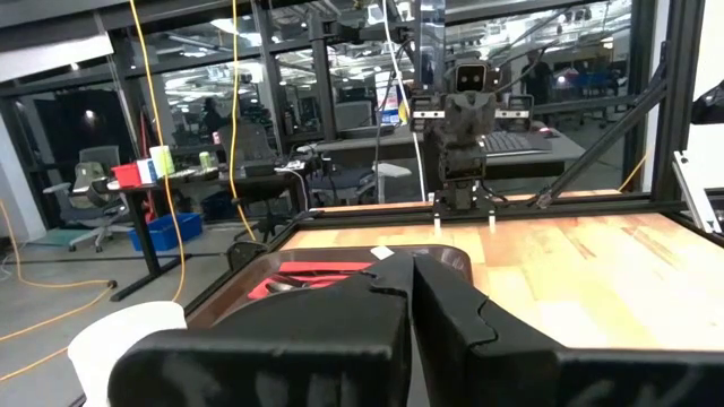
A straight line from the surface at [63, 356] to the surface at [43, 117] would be 3.17 meters long.
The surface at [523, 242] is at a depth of 0.61 meters.
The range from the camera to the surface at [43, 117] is 3.84 meters.
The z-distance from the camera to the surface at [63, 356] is 1.93 meters.
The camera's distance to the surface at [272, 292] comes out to 0.51 meters.
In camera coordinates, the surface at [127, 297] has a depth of 2.54 meters.
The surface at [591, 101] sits 3.36 meters from the camera.
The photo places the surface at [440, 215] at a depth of 0.74 meters.
